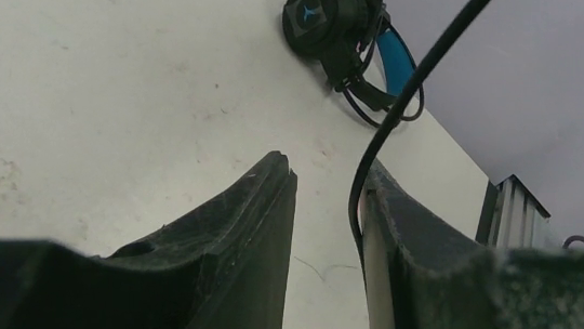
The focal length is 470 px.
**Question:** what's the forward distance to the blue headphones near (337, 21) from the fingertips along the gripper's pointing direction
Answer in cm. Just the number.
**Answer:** 32.0

